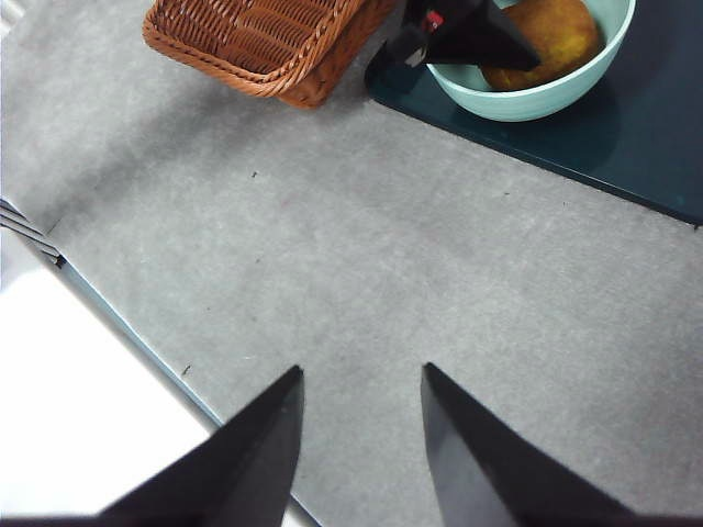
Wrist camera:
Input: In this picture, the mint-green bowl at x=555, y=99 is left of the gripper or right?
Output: Right, that's it.
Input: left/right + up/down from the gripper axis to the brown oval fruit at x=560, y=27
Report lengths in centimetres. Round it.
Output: Shift 11 centimetres right and 9 centimetres up.
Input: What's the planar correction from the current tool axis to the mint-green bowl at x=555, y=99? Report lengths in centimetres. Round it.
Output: It's 11 centimetres right and 6 centimetres up.
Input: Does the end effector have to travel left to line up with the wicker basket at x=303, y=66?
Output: Yes.
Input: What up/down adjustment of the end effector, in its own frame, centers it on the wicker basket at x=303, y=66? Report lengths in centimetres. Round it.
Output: You'd move 7 centimetres up.
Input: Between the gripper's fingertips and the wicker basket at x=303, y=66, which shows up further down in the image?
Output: In the image, the gripper's fingertips appear further down.
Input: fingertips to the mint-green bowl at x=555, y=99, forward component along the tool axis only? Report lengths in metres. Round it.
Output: 0.19 metres ahead.
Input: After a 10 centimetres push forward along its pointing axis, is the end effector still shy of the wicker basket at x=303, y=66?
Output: Yes.
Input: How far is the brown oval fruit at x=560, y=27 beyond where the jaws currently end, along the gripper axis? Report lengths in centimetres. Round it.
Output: Roughly 21 centimetres.
